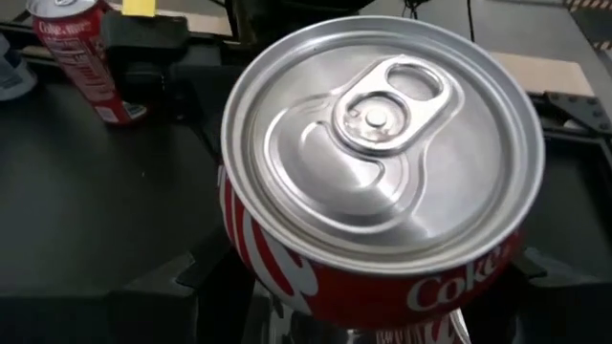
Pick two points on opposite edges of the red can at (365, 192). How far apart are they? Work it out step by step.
Actual span ≈ 7.5 cm
Opposite edges: (320, 317), (427, 24)
Span in pixels = sqrt((427 - 320)^2 + (317 - 24)^2) = 312 px
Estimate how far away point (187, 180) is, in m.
0.31
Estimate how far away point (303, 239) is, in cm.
6.0
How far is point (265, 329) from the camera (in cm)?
23.2
